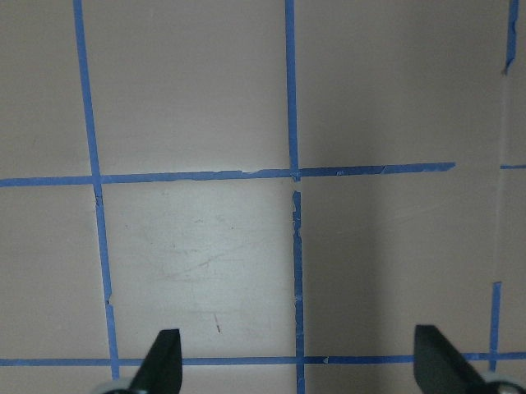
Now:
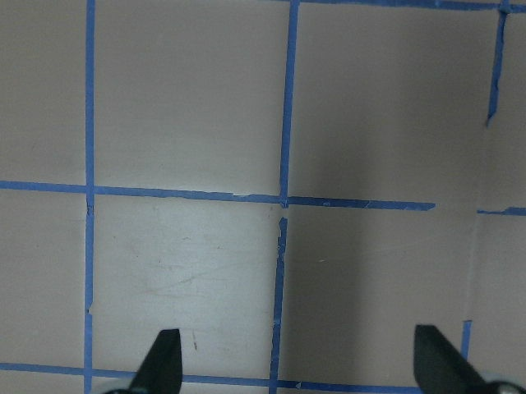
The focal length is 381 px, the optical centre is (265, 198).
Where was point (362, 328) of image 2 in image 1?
[387, 298]
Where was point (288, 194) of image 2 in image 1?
[299, 167]
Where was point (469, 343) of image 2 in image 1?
[500, 305]
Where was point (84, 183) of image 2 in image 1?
[90, 173]
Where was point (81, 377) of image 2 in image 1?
[109, 367]
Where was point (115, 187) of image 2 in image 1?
[121, 175]
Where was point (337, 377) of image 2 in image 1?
[365, 349]
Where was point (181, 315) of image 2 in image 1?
[201, 299]
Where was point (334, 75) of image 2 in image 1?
[338, 36]
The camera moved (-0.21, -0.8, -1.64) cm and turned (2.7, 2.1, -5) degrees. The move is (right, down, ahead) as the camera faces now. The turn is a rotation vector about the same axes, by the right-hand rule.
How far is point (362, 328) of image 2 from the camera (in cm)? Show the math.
In image 1: (387, 298)
Lens distortion: small
With the camera's turn undone = (387, 298) rotated by (-2.7, -2.1, 5) degrees = (363, 326)
Shift in y = 326 - 328 = -2 px, too small to triangulate
Depth by eye ≈ 48.3 cm
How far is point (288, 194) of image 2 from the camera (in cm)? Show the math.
In image 1: (299, 167)
Lens distortion: small
With the camera's turn undone = (299, 167) rotated by (-2.7, -2.1, 5) degrees = (287, 188)
Shift in y = 188 - 194 = -6 px, too small to triangulate
Depth by eye ≈ 46.7 cm
